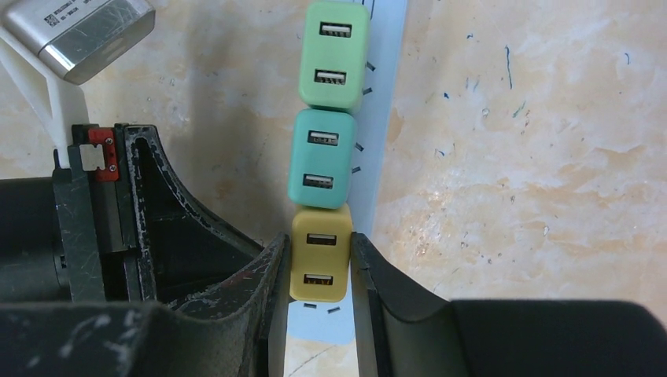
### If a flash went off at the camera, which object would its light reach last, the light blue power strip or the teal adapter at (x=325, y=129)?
The light blue power strip

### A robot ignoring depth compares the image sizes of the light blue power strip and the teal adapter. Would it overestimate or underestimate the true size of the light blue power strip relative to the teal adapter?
Underestimate

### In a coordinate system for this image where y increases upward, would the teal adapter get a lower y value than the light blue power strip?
No

